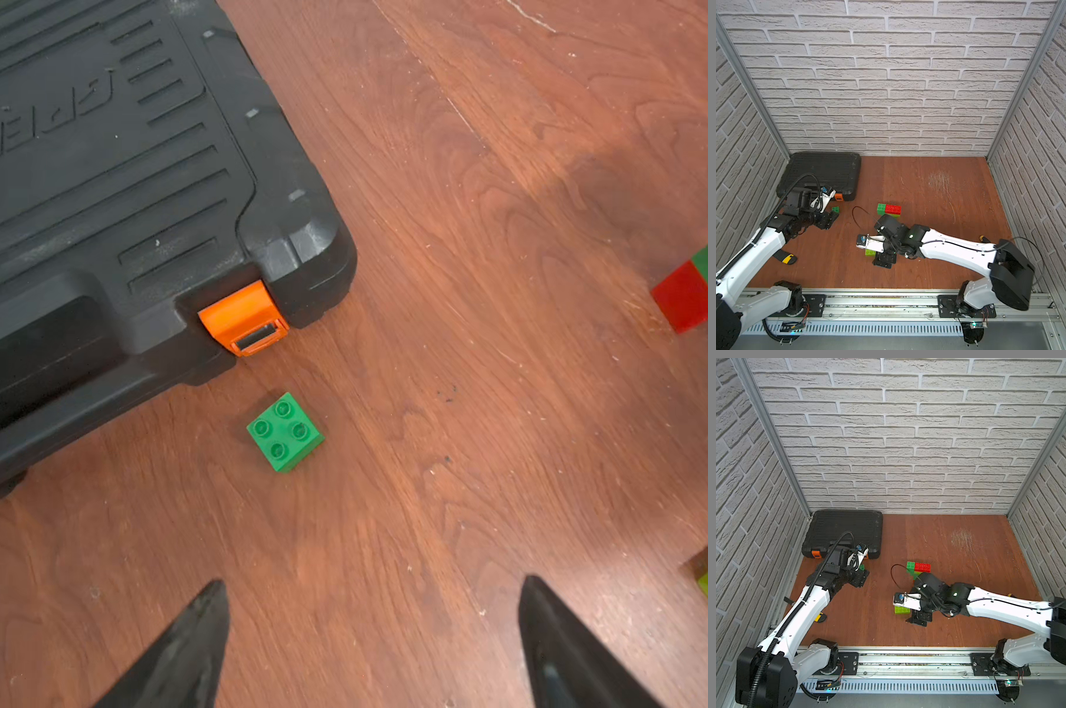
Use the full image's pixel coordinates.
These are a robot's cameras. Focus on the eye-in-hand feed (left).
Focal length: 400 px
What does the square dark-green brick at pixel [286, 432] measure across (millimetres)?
32 millimetres
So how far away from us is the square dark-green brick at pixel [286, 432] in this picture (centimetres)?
23.7 centimetres
